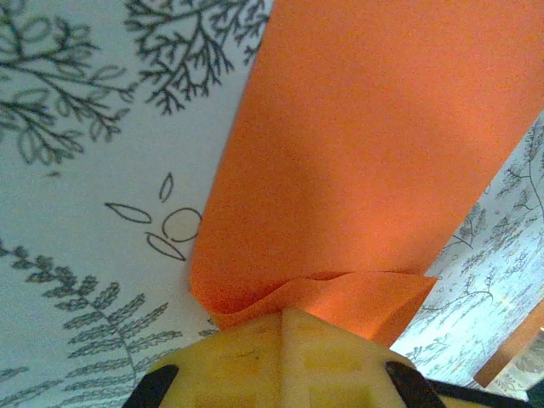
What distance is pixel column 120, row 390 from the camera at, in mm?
Along the camera's viewing axis, pixel column 120, row 390 is 73 millimeters out.
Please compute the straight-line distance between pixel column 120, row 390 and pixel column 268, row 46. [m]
The estimated distance from pixel column 268, row 46 to pixel column 120, row 390 is 0.077 meters.
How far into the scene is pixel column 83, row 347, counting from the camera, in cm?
From where the picture was taken, pixel column 83, row 347 is about 6.1 centimeters away.
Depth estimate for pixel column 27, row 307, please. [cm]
Pixel column 27, row 307 is at a depth of 5.1 centimeters.
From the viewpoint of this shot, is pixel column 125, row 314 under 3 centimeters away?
no
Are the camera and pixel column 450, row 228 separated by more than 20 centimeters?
no
